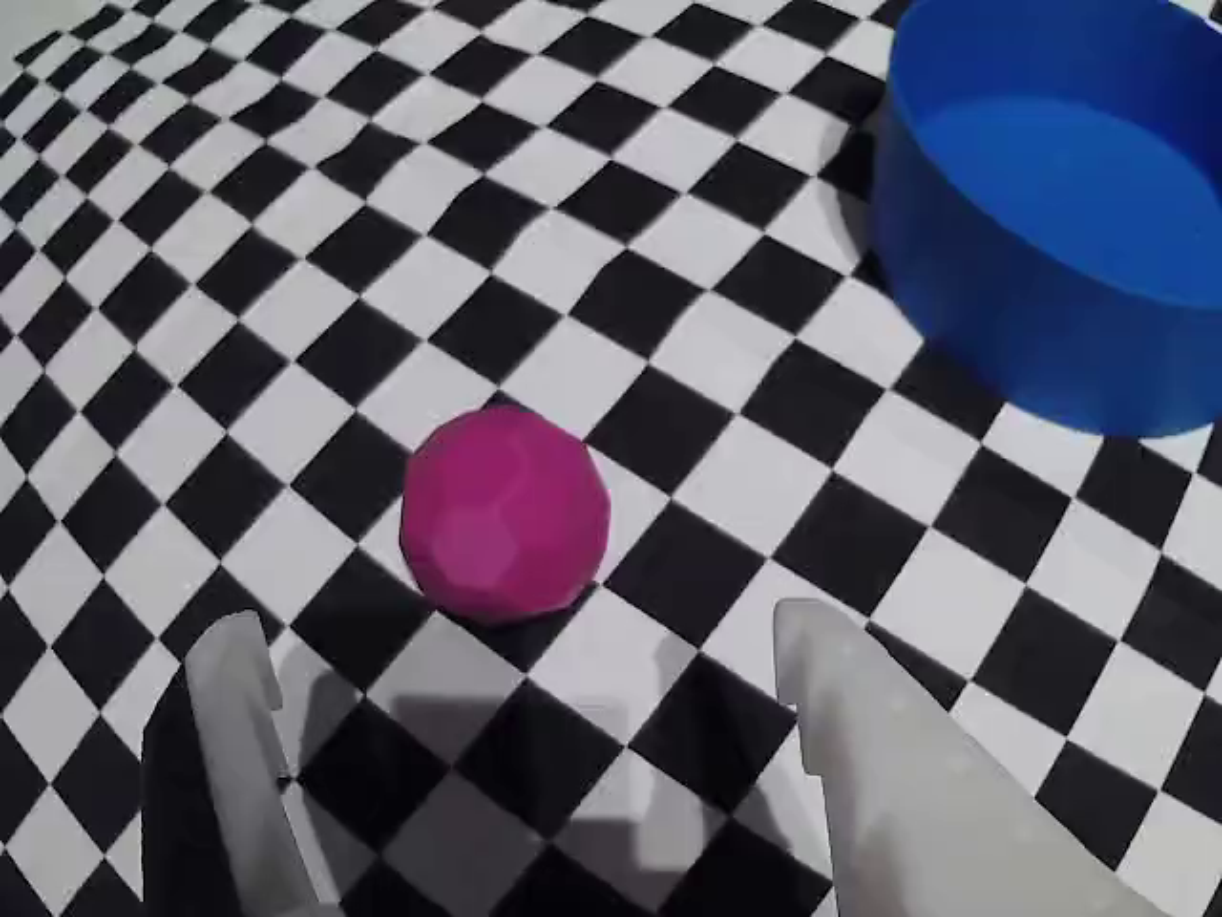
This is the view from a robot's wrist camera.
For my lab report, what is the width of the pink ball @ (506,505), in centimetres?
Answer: about 3.2 cm
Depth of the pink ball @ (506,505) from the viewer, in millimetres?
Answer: about 151 mm
